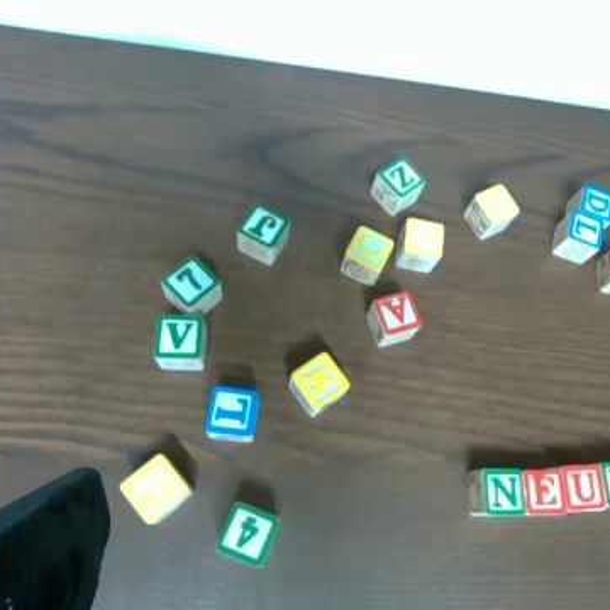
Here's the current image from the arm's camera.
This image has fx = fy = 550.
> Can you tell whether the yellow-edged cube seen at (370, 248) is broader than 6 cm?
no
